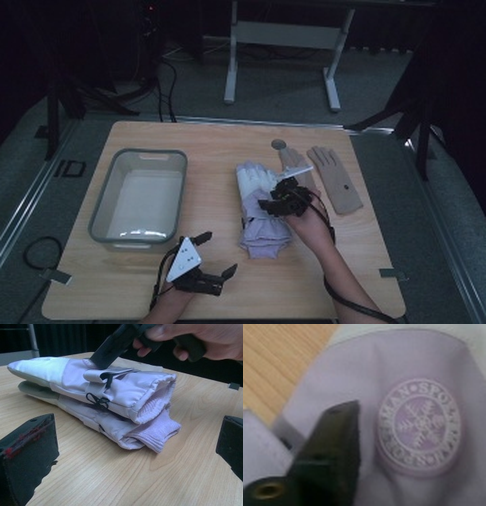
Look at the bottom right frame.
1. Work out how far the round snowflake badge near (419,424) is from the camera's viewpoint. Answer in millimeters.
93 mm.
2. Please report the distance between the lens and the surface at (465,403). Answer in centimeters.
Depth: 9.5 cm.
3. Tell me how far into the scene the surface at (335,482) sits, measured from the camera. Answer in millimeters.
It's 71 mm away.
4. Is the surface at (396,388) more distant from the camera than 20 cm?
No
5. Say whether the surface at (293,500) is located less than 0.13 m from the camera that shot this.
Yes
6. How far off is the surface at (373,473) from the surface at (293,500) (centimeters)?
Best guess: 3.1 cm.
